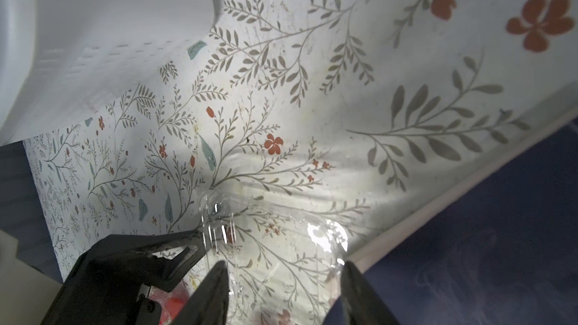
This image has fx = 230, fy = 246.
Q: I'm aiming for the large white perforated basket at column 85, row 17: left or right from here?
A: left
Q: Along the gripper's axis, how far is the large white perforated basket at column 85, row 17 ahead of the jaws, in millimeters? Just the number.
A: 36
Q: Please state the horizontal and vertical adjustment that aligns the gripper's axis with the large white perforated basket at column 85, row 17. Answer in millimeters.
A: 79 to the left, then 90 up
